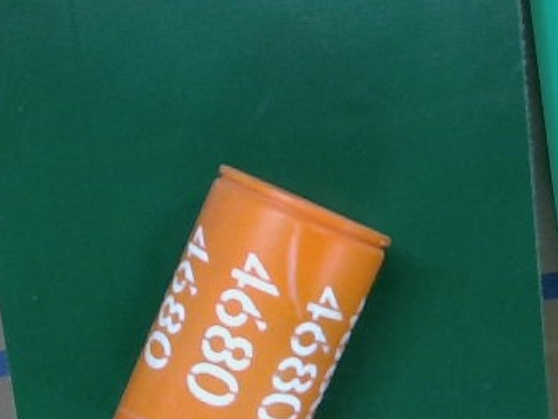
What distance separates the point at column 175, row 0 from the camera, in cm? 20.0 cm
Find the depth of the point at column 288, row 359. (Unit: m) 0.169 m
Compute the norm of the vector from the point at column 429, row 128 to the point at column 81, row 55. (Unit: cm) 9.4 cm
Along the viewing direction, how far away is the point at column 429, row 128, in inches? 8.0 in
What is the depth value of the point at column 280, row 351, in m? 0.168 m
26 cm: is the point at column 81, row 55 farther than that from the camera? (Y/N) N
